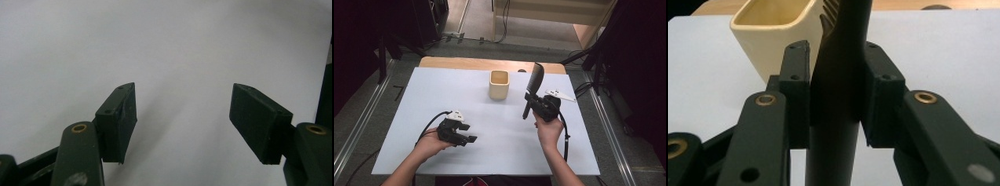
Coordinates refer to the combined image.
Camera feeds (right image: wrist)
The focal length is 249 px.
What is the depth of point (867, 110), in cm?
8.7
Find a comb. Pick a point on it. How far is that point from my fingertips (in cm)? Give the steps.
Where the fingertips would meet: at (833, 81), depth ≈ 11.2 cm
Comb: at (846, 33), depth ≈ 8.2 cm
Ahead = object depth − fingertip depth = 8.2 − 11.2 = -3.0 cm
Right of the fingertips ≈ 0.2 cm
Down from the fingertips ≈ -1.8 cm
Total distance = √(ahead² + right² + down²) = √((-3.0)² + 0.2² + (-1.8)²) = 3.5 cm
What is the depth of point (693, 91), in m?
0.361
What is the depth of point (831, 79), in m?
0.087
